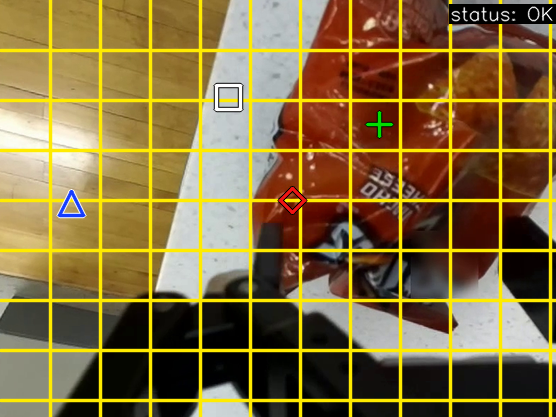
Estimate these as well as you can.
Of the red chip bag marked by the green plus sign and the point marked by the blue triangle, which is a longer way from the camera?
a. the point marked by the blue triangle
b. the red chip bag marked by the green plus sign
a

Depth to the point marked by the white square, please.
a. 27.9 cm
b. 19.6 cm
b

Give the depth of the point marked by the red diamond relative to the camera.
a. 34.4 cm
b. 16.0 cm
b

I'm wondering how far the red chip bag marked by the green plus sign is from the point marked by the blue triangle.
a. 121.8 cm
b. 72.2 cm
a

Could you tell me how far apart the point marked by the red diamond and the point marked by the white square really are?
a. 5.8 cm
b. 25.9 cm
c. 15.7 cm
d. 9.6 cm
a

